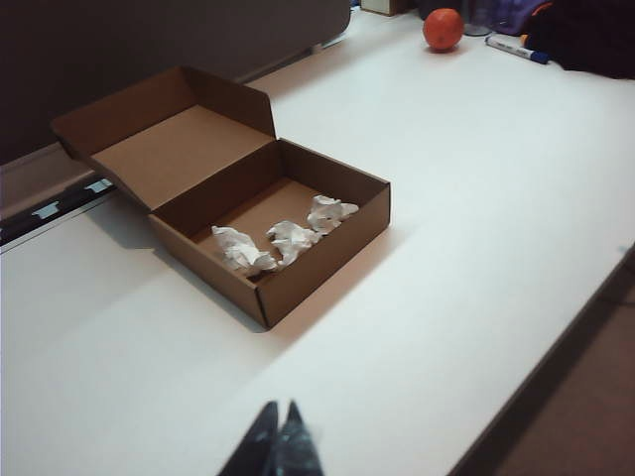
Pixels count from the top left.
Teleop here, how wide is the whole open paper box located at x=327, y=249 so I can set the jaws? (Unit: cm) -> 22.3
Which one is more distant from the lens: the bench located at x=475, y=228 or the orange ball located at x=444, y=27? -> orange ball
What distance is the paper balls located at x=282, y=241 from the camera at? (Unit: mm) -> 512
